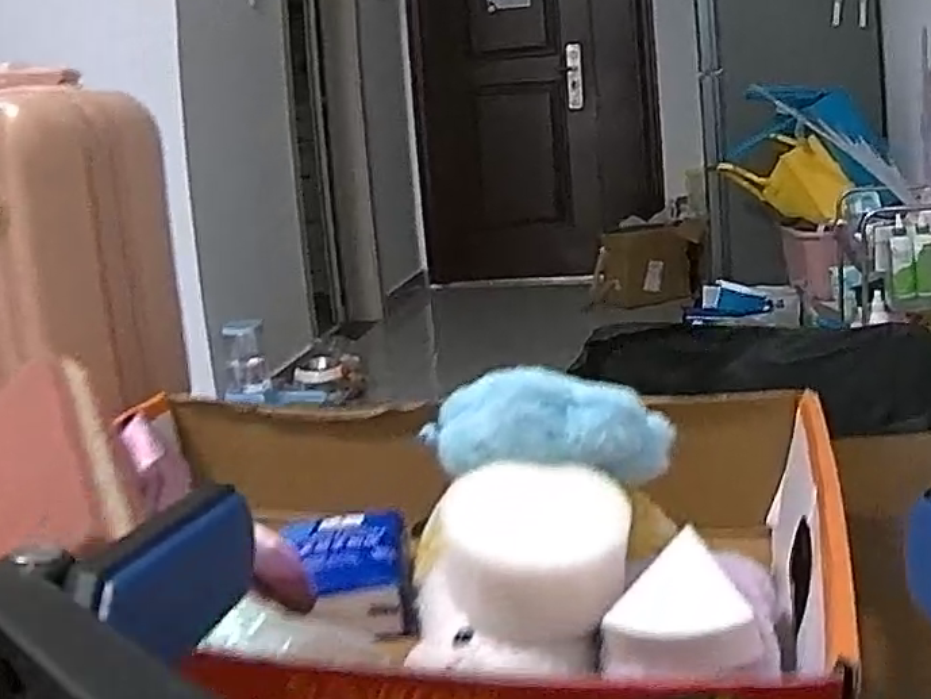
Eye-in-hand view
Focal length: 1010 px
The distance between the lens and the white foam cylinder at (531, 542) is 29.7 centimetres.
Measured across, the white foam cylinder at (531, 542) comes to 5.6 centimetres.
